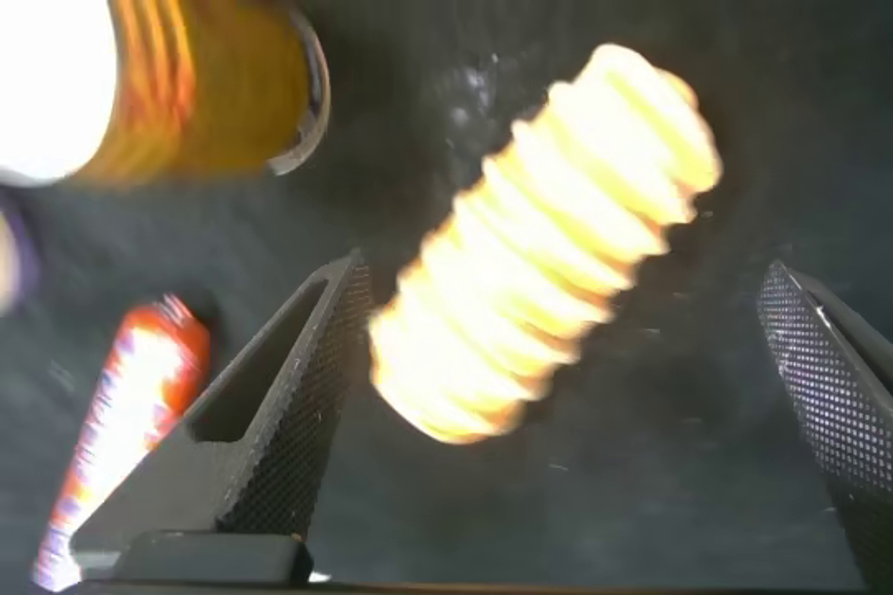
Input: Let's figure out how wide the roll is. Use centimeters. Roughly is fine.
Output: 6 cm
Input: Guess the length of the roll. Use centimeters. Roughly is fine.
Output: 14 cm
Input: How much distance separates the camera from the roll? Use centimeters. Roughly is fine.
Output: 16 cm
